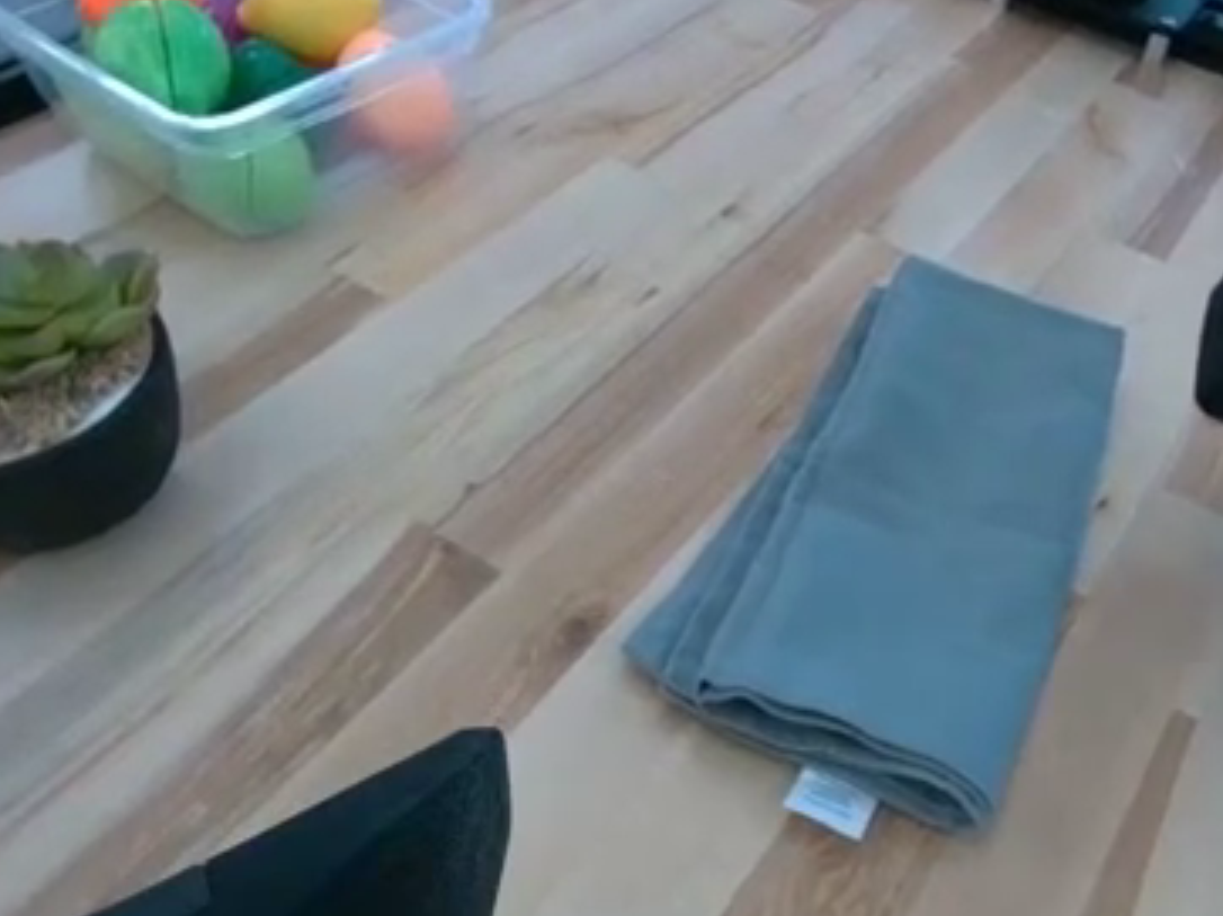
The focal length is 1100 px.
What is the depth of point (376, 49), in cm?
49.1
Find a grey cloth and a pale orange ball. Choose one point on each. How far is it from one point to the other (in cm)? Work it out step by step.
Grey cloth: pixel (849, 637), depth ≈ 35.7 cm
Pale orange ball: pixel (407, 113), depth ≈ 50.1 cm
Offset in the image plane ≈ 30.2 cm
Depth offset = 50.1 - 35.7 = 14.4 cm
Distance = √(offset in the image plane² + depth offset²) = √(30.2² + 14.4²) = 33.5 cm
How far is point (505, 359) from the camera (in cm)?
45.2
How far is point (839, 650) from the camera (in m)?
0.351
